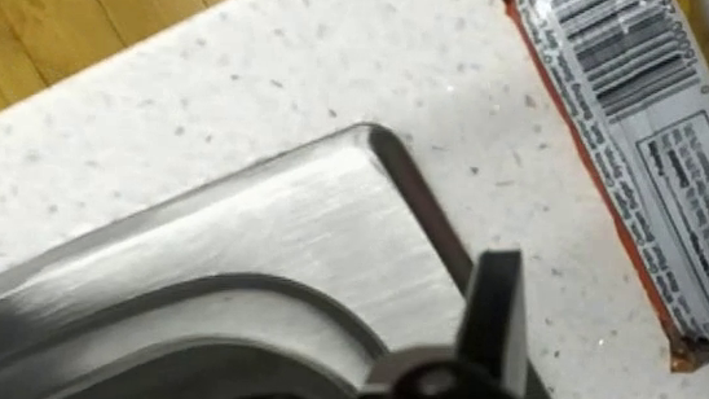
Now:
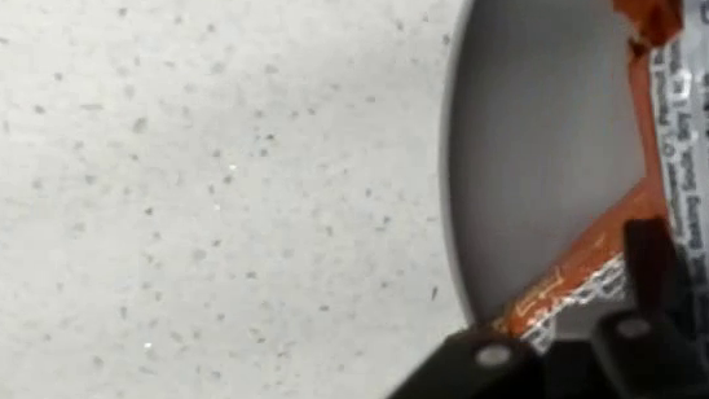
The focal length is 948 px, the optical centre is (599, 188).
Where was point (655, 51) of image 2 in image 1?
moved
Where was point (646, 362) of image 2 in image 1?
on the gripper
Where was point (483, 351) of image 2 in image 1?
on the gripper
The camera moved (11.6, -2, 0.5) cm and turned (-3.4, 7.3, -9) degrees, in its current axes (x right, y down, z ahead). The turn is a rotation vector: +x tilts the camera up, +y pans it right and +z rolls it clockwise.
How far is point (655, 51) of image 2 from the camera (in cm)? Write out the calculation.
In image 1: it moved, so can't triangulate
Estimated depth ≈ 14.9 cm
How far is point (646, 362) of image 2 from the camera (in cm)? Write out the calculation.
In image 1: it moves with the camera, so can't triangulate
Estimated depth ≈ 12.0 cm
